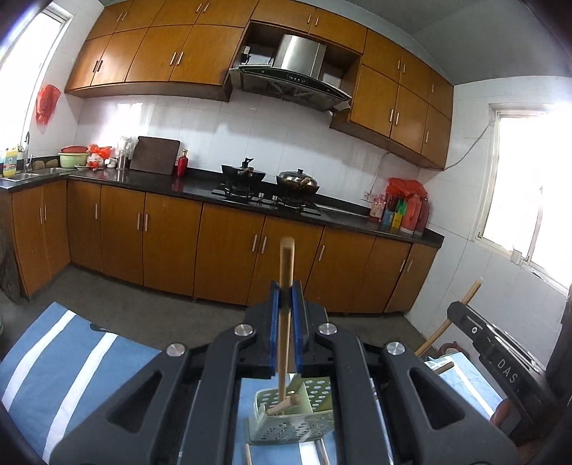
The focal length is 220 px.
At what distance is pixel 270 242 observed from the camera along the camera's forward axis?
1353 mm

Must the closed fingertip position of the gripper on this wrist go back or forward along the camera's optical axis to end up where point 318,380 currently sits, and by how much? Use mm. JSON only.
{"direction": "forward", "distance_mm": 119}

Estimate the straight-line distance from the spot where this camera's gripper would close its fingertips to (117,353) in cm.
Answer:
40.5

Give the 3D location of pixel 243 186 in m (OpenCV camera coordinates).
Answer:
(-0.285, -0.317, 1.462)

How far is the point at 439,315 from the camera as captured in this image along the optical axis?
4.779 ft

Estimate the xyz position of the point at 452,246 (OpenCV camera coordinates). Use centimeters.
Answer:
(143.5, 11.2, 148.9)

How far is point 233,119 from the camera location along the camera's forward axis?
1593 mm

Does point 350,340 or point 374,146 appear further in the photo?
point 374,146

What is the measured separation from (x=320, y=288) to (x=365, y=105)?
140.4cm

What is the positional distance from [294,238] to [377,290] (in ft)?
2.791

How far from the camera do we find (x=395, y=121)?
143.4 centimetres

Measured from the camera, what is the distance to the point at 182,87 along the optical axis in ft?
3.966

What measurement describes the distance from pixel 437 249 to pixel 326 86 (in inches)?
63.57

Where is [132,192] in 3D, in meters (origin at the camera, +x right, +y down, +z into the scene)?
(-0.943, -0.252, 1.097)

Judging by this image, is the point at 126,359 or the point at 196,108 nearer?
the point at 126,359

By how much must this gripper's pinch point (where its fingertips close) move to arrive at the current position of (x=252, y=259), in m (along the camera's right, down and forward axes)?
(-0.206, 0.128, 1.237)

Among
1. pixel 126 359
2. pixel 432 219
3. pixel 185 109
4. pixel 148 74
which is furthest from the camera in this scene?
pixel 432 219

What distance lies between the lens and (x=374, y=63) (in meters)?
1.258

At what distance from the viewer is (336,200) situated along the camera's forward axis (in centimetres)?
193.2

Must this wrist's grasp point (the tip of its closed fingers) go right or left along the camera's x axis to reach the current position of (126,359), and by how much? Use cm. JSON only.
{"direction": "left", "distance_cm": 29.8}

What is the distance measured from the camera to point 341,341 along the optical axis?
0.218 feet

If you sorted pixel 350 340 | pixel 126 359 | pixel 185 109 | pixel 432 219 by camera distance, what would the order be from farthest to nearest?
pixel 432 219, pixel 185 109, pixel 126 359, pixel 350 340

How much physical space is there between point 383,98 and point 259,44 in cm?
115.2

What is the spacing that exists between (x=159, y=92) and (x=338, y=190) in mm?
1800

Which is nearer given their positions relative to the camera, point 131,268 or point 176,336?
point 176,336

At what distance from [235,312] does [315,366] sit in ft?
5.016

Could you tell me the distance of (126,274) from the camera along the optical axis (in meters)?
1.252
